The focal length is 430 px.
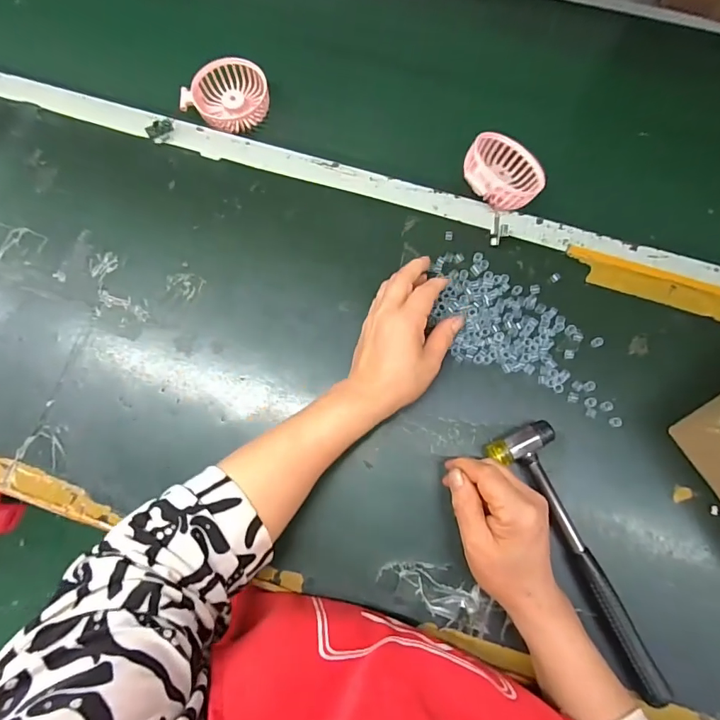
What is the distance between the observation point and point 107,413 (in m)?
0.437

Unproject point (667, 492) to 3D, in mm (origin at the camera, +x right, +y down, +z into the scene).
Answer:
(288, 123, 402)

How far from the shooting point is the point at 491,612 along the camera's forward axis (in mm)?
384

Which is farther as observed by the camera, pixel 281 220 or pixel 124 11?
pixel 124 11

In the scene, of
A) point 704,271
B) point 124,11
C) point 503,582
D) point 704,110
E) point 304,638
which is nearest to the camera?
point 304,638

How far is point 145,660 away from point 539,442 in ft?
1.074

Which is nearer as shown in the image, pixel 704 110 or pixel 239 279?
pixel 239 279

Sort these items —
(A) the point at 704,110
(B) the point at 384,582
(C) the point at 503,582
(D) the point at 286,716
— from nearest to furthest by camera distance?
(D) the point at 286,716 < (C) the point at 503,582 < (B) the point at 384,582 < (A) the point at 704,110

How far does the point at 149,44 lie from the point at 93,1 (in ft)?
0.269

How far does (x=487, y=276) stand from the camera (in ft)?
1.454

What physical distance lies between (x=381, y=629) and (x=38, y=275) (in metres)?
0.484

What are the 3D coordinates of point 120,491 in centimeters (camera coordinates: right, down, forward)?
(-22.4, 12.3, 41.4)

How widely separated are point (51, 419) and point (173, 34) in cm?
60.0

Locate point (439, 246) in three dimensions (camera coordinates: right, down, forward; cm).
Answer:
(8.4, -12.0, 45.4)

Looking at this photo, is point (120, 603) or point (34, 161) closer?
point (120, 603)

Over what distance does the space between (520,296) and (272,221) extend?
276 millimetres

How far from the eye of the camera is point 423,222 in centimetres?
45.9

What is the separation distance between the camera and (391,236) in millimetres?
459

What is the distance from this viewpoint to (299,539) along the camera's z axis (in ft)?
1.339

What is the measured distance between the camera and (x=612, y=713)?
312 mm

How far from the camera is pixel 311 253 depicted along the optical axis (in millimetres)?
465

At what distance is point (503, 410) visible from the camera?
16.62 inches

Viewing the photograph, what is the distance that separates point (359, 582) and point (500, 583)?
0.126 metres
